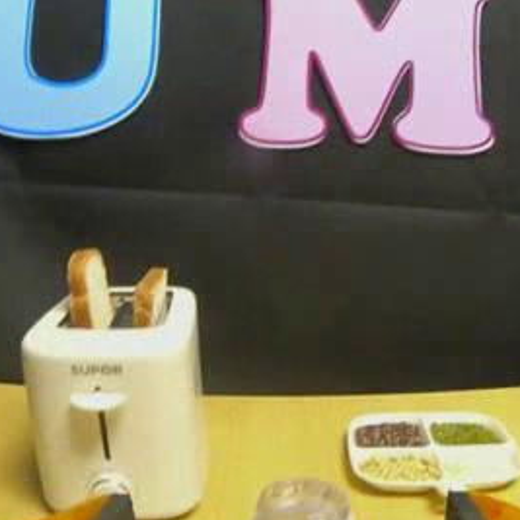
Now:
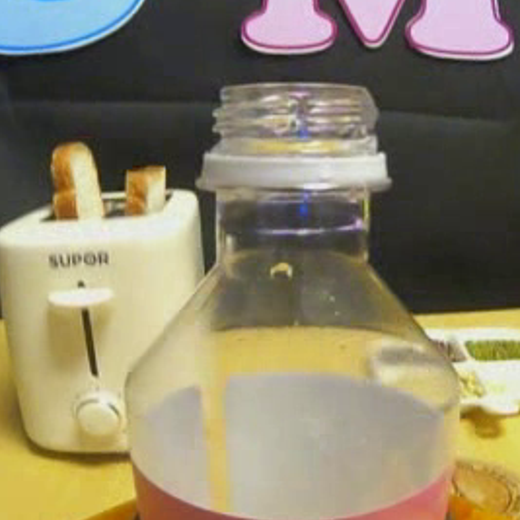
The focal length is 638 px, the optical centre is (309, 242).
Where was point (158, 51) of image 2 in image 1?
[161, 140]
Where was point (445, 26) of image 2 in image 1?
[429, 121]
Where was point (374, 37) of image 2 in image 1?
[363, 134]
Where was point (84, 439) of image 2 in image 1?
hidden
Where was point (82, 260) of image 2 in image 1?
[100, 370]
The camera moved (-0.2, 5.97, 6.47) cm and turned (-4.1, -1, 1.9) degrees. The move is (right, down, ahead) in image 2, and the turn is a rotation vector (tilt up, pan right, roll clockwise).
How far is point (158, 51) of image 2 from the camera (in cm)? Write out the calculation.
In image 1: (161, 140)
Lens distortion: too large to triangulate
Depth by eye ≈ 68.5 cm
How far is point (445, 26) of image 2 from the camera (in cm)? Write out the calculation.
In image 1: (429, 121)
Lens distortion: too large to triangulate
Depth by eye ≈ 74.7 cm
